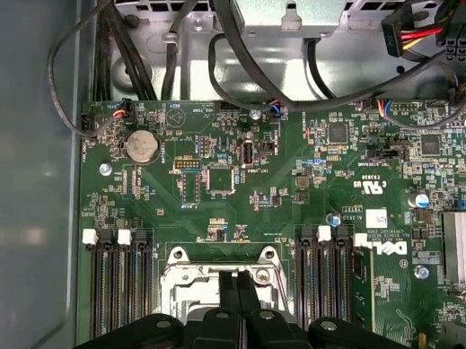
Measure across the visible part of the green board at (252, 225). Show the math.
True size: about 22.9 cm
Edges: (80, 220), (442, 231)
Size in pixels = sqrt((442 - 80)^2 + (231 - 220)^2) = 362 px
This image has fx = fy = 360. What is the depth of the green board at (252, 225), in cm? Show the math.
Distance = focal length * true size / size in pixels = 360 * 22.9 / 362 = 22.8 cm
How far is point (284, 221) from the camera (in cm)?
22.4
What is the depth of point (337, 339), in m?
0.102
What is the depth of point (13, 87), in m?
0.161
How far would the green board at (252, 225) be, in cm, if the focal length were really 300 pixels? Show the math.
Distance = focal length * true size / size in pixels = 300 * 22.9 / 362 = 19.0 cm
